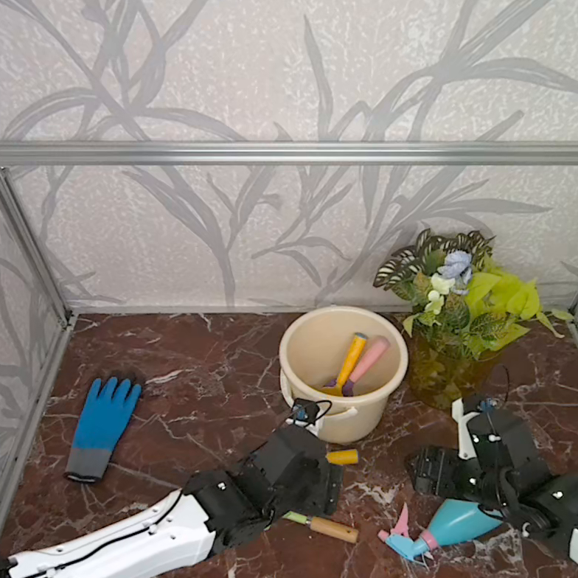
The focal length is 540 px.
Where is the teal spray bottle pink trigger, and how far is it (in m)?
(457, 520), 0.856 m
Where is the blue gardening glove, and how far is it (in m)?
(105, 413), 1.045 m
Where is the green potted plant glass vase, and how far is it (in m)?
(464, 308), 0.938 m
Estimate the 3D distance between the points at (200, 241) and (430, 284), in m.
0.49
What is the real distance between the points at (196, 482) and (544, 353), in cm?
87.4
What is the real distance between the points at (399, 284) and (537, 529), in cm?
53.0
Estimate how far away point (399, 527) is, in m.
0.90
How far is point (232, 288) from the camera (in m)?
1.24
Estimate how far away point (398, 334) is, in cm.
94.8
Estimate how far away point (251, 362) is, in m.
1.15
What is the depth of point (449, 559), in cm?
87.8
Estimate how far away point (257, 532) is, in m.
0.59
